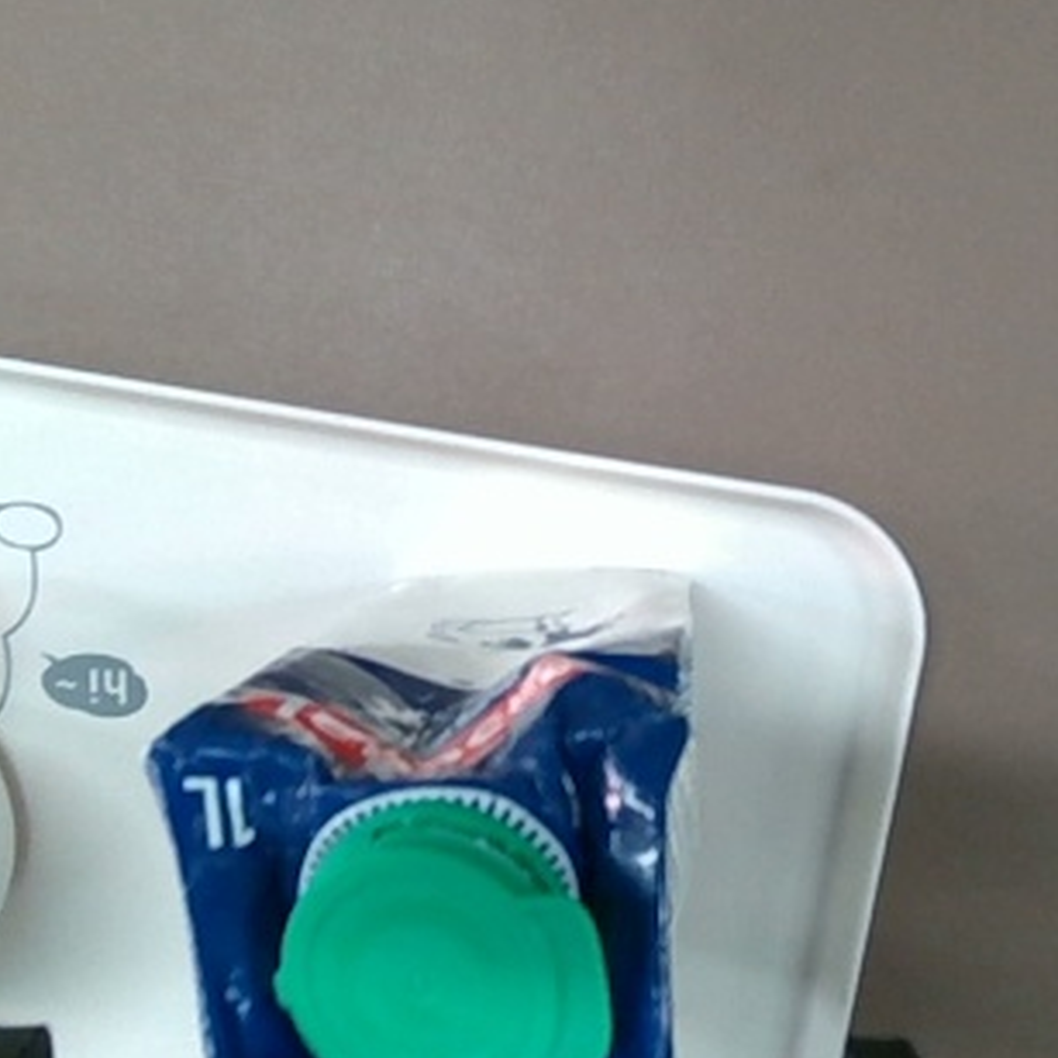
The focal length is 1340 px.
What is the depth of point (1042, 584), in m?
0.324
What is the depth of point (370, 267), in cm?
33.2
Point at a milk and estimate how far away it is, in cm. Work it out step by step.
Location: (439, 994)
Edges: (202, 997), (667, 975)
Size in pixels = sqrt((667 - 202)**2 + (997 - 975)**2) = 466 px
Physical size ~ 5.1 cm
Depth = focal length * physical size / size in pixels = 1340 * 5.1 / 466 = 14.7 cm
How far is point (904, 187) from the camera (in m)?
0.320
